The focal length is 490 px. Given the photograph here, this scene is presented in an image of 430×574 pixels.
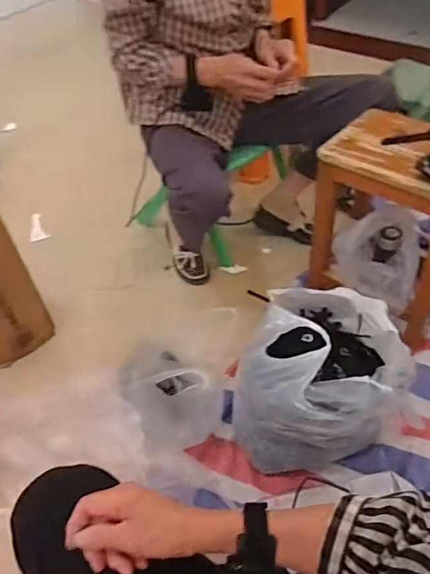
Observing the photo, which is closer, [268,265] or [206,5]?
[206,5]

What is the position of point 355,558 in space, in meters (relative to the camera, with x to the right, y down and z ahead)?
(0.117, 0.226, 0.367)

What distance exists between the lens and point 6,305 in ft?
3.773

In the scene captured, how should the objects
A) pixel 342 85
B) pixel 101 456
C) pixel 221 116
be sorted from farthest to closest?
pixel 342 85, pixel 221 116, pixel 101 456

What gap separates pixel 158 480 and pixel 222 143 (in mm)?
823

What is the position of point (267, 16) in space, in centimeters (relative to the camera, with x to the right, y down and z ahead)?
(12.8, -61.5, 128.8)

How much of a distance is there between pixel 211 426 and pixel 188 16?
83.6 centimetres

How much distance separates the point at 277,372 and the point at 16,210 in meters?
1.298

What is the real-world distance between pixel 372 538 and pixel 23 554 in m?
0.351

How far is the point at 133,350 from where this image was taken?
1.038 meters

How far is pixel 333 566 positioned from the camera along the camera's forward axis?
1.225ft

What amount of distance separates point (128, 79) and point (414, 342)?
2.915ft

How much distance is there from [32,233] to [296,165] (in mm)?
861

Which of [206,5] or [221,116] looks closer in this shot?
[206,5]

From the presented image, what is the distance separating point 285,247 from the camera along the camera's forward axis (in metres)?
1.438

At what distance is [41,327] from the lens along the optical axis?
1241 millimetres

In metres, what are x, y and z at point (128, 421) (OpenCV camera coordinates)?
(-0.171, 0.267, 0.946)

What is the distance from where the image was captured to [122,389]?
990 millimetres

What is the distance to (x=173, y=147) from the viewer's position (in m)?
1.140

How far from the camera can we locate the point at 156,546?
39.8cm

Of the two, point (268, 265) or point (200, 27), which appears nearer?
point (200, 27)

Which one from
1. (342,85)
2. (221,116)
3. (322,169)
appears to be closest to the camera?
(322,169)

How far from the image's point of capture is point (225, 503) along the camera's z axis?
87.3 cm
